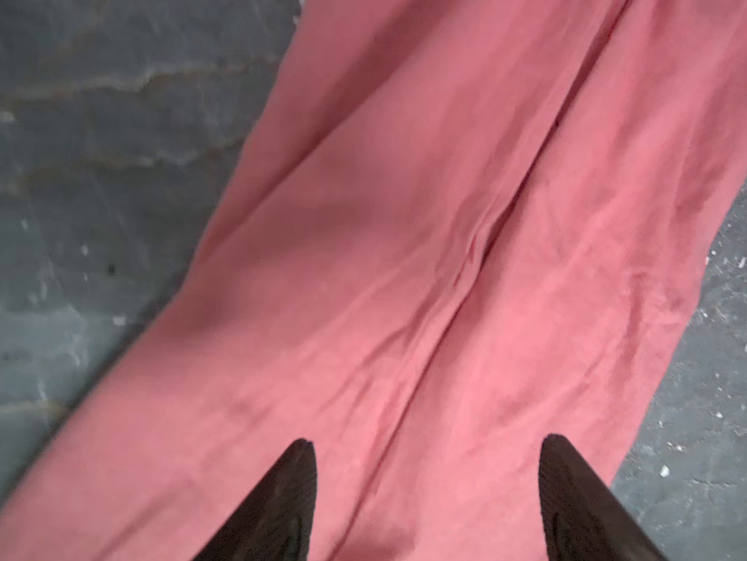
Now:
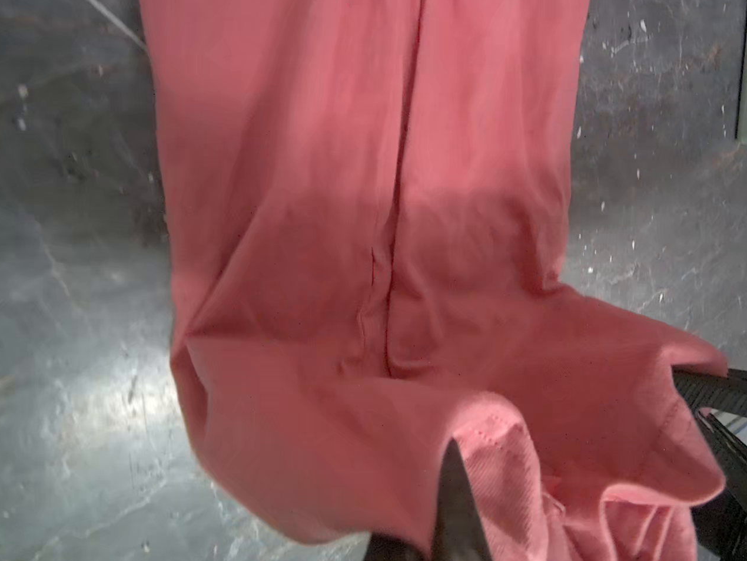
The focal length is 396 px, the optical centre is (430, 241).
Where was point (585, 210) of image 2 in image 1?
[728, 348]
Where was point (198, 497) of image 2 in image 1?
out of view
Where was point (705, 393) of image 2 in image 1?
moved
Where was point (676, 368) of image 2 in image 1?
moved
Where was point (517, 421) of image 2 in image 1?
moved
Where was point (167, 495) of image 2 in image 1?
out of view
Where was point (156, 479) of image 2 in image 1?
hidden
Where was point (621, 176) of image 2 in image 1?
out of view
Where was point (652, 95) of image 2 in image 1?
out of view
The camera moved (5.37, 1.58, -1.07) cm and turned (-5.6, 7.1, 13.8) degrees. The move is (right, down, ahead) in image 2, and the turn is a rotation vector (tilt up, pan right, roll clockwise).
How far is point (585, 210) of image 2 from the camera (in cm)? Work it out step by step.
Match in image 1: (728, 348)
Lens distortion: small
Corrected for the turn = (728, 348) rotated by (5.6, -7.1, -13.8) degrees = (665, 240)
Parallax in x = 665 - 585 = 80 px
Pixels from centre = 665 - 430 = 235 px
Depth = (focal length · move right - pixels from centre · move ahead) / parallax = (396 · 5.37 - 235 · (-1.07)) / 80 = (2126.52 - (-251.45)) / 80 = 2377.97 / 80 = 29.7 cm
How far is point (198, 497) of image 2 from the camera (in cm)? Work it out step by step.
Match in image 1: out of view, so can't triangulate
Depth by eye ≈ 17.6 cm
